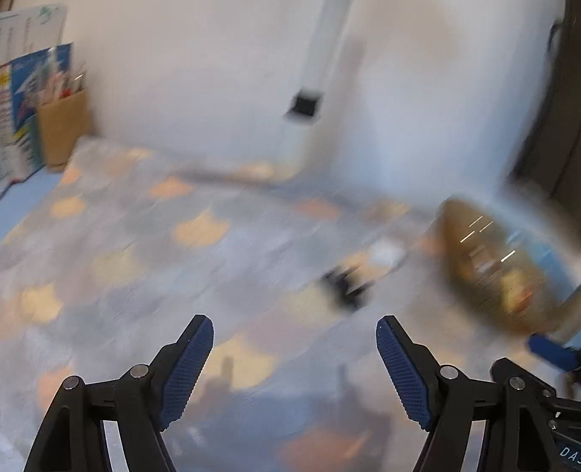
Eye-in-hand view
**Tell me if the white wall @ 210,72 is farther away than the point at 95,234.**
Yes.

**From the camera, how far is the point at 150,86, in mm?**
315 millimeters.

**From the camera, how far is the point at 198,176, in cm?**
31 centimeters.

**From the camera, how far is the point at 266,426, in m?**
0.14 meters.

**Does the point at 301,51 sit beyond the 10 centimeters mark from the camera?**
Yes.

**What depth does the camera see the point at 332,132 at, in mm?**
373 millimeters.

